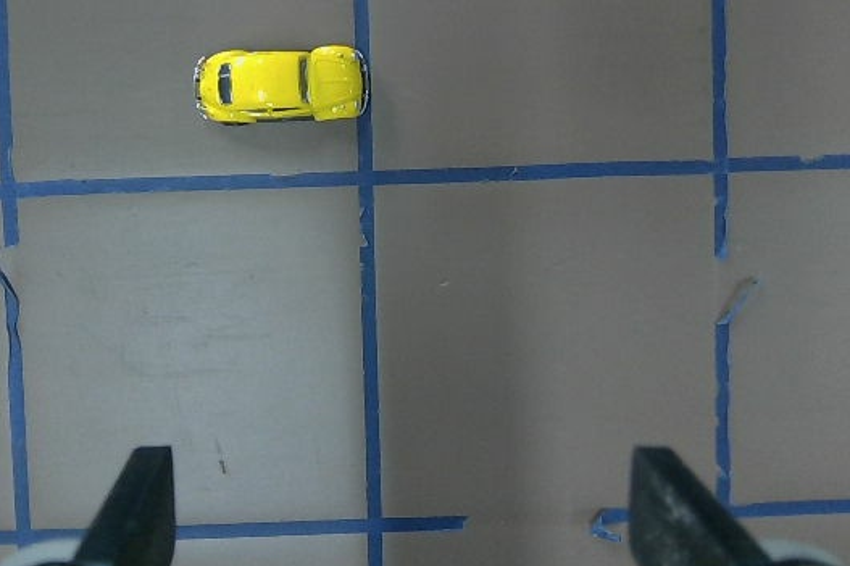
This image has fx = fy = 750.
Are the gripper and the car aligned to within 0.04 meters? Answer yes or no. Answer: No
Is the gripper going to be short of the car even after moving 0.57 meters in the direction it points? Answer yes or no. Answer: No
